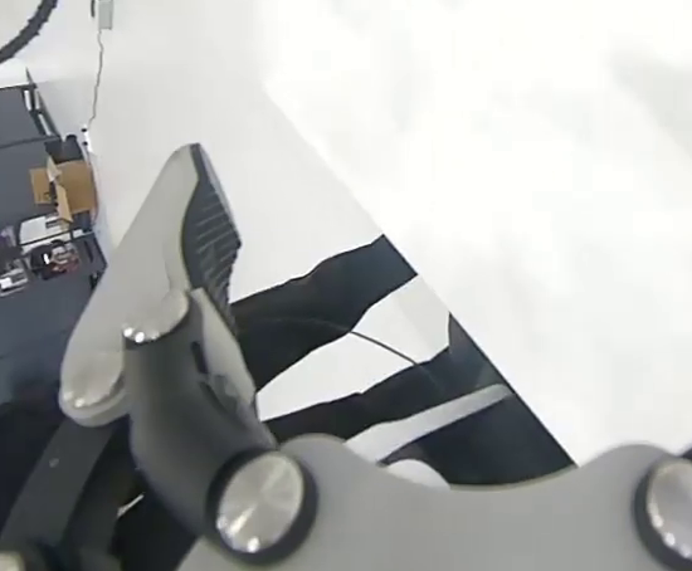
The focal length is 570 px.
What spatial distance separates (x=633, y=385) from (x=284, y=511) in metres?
0.294

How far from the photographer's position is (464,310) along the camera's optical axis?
0.407m

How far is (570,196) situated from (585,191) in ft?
0.037

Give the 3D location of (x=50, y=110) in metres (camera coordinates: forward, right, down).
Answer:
(4.503, -2.114, -1.336)

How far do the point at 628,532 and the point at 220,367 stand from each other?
0.055 metres

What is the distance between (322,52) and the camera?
43.1 cm

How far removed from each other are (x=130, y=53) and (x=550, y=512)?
350.9 cm

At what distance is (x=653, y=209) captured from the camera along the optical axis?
9.95 inches

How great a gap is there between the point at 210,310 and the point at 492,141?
26.3 cm

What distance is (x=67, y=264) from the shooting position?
185.87 inches

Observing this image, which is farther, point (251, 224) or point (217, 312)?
point (251, 224)

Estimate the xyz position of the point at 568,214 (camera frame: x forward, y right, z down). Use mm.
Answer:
(298, 122, -37)

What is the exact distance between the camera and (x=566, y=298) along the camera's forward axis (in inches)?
12.77

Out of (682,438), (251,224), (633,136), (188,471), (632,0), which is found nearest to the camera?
(188,471)

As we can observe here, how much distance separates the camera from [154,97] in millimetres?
3037

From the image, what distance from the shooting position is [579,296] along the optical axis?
1.037 ft

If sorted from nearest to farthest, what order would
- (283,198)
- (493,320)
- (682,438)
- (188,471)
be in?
(188,471), (682,438), (493,320), (283,198)

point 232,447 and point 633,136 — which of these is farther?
point 633,136

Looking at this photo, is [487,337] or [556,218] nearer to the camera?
[556,218]

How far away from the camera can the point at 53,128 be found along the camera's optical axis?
178.94 inches

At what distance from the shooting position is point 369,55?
38.6 cm

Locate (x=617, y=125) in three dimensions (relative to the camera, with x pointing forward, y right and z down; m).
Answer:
(0.248, 0.132, -0.075)

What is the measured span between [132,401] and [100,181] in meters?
4.620
